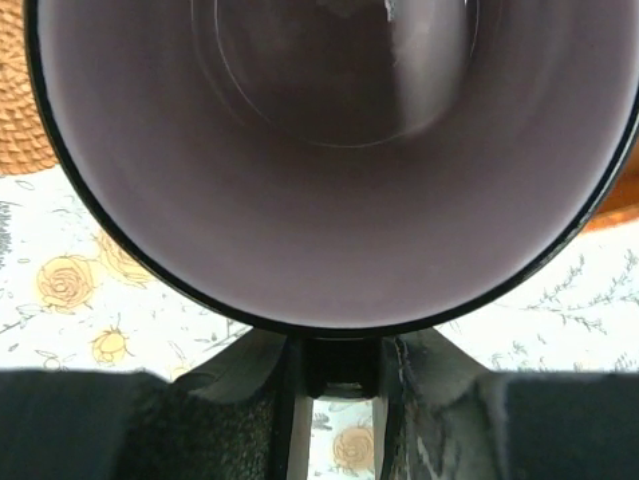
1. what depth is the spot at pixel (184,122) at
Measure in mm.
107 mm
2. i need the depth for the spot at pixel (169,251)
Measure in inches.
3.4 in
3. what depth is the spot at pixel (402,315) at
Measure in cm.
8.6 cm
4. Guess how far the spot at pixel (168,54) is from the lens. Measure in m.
0.107 m
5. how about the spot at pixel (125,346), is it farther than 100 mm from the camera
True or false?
True
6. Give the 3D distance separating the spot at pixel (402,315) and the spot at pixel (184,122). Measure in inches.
2.3 in
